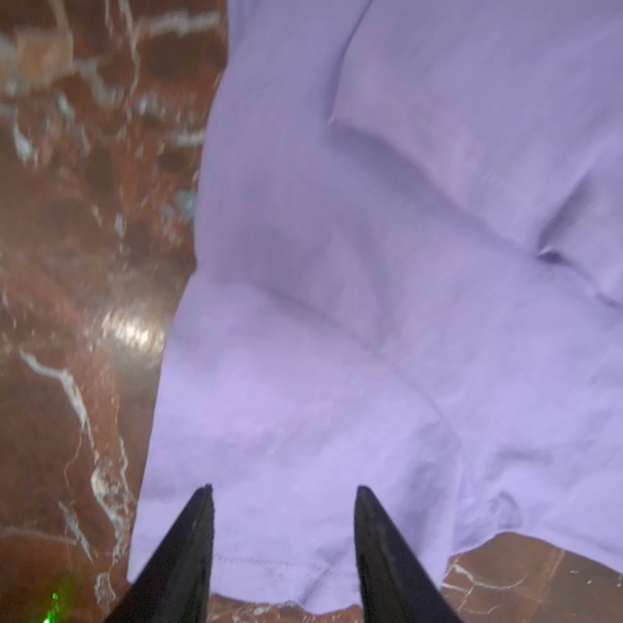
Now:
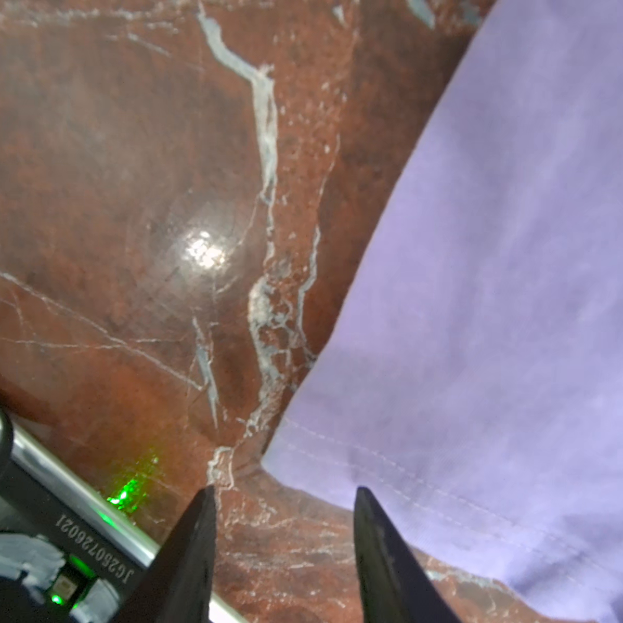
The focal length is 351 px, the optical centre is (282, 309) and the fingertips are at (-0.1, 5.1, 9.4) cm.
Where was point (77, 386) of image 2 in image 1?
out of view
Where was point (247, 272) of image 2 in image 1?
[85, 469]
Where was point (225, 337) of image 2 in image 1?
[83, 507]
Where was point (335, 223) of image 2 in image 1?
[130, 434]
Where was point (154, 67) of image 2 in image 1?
out of view
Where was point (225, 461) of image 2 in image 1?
[105, 582]
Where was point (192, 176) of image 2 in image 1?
[37, 429]
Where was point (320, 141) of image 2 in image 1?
[107, 397]
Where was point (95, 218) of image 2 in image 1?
out of view
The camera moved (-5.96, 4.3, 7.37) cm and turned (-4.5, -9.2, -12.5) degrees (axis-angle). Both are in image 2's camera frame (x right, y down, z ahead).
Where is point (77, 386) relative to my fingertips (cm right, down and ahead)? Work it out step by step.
Same point in image 1: out of view, so can't triangulate
Depth: about 11.0 cm
Right of the camera: about -6.5 cm
Down from the camera: about 2.2 cm
From the fingertips = (right, down, depth) - fingertips = (-6.5, 2.2, 11.0) - (-0.1, 5.1, 9.4) = (-6.4, -2.9, 1.6) cm
If I closed now, would that point be between the fingertips? no
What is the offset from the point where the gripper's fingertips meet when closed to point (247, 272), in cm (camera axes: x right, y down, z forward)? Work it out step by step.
Same point in image 1: (85, 469)
Lens distortion: small, but non-square pixels can throw off triangulation
Depth: about 9.0 cm
Right of the camera = (x - centre x) * depth / focal length = (247 - 282) * 9.0 / 351 = -0.9 cm
Down from the camera = (y - centre y) * depth / focal length = (272 - 309) * 9.0 / 351 = -0.9 cm
From the fingertips = (right, down, depth) - fingertips = (-0.9, -0.9, 9.0) - (-0.1, 5.1, 9.4) = (-0.8, -6.0, -0.4) cm
If I closed now, would that point be between the fingertips? no
